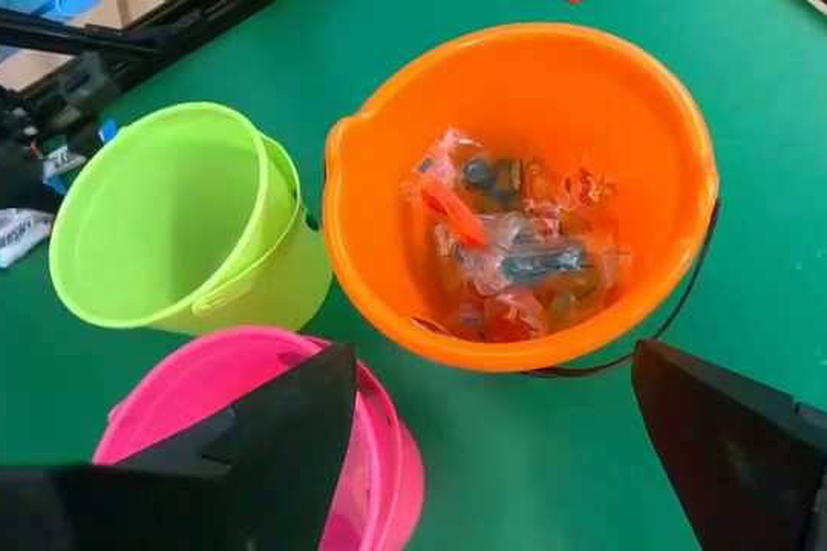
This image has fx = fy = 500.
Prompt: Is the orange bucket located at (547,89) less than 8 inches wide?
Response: yes

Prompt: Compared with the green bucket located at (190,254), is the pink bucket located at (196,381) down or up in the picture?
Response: down

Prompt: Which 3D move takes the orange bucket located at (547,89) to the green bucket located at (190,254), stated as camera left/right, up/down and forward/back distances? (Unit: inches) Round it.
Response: 10 to the left, 3 down, 5 forward

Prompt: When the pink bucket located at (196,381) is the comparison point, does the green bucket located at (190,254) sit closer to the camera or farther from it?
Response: farther

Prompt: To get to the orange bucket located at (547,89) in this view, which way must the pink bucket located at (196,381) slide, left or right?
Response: right

